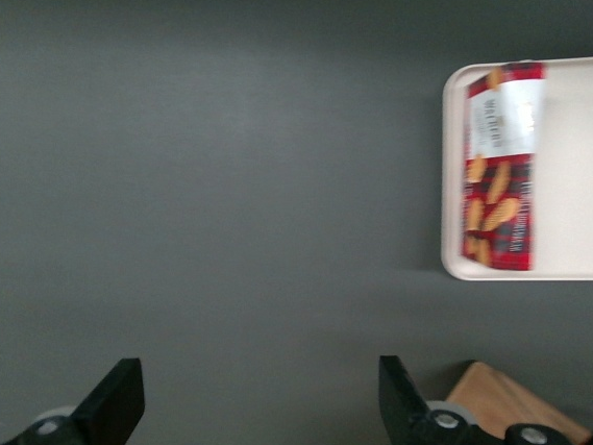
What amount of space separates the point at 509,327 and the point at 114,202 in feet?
1.834

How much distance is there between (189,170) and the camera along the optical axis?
54.7cm

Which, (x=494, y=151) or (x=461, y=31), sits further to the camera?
(x=461, y=31)

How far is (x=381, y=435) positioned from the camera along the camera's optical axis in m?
0.556

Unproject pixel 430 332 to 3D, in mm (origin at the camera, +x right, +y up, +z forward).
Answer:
(179, -147, 537)

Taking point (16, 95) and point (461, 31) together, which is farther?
point (16, 95)

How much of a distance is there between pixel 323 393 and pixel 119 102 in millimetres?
490

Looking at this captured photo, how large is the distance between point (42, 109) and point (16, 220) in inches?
6.50

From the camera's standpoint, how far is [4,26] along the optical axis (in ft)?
1.816

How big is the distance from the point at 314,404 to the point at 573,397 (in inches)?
13.35

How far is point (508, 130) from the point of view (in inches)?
16.44

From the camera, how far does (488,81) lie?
434mm

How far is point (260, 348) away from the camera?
1.843 ft

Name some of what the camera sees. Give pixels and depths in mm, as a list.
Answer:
- tray [576, 186]: 500 mm

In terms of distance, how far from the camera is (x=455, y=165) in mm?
512

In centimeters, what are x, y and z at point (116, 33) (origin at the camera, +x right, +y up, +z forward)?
(-24.2, 25.3, 53.9)

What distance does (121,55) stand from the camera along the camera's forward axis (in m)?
0.541

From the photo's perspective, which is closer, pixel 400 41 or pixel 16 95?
pixel 400 41
